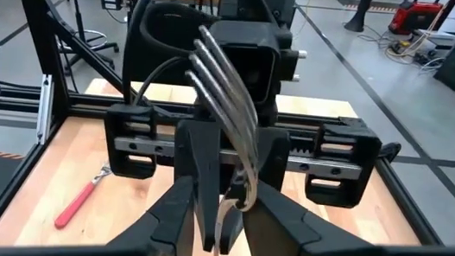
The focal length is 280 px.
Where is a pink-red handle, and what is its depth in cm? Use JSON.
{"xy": [68, 214], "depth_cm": 46.9}
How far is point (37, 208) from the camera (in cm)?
47.9
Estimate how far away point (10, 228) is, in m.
0.45
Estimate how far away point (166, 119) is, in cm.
66.4
